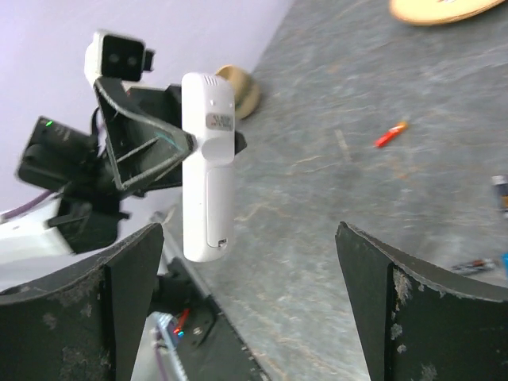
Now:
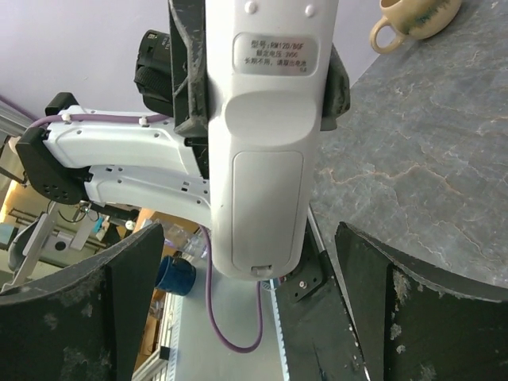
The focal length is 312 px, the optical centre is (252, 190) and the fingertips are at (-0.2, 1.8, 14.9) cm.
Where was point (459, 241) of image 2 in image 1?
[295, 248]
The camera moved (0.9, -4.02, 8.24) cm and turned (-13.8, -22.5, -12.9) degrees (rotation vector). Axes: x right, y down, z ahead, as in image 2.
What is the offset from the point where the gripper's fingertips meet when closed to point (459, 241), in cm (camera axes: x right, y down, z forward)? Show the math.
In image 1: (295, 248)
Lens distortion: small
Without the rotation = (295, 248) rotated by (13.8, 22.5, 12.9) degrees = (424, 199)
Parallax in y = 199 - 241 = -42 px
Pixels from centre = 199 - 190 = 9 px
Depth = (focal length · move down - pixels from centre · move ahead) / parallax = (312 · (-4.02) - 9 · 8.24) / (-42) = (-1254.24 - 74.16) / (-42) = -1328.4 / (-42) = 31.6 cm
Right of the camera ≈ 21.2 cm
Down from the camera ≈ 5.2 cm
Offset = (right, down, depth) - fingertips = (21.2, 5.2, 31.6) - (-0.2, 1.8, 14.9) = (21.4, 3.4, 16.7) cm
Would the fingertips close on that exact spot? no
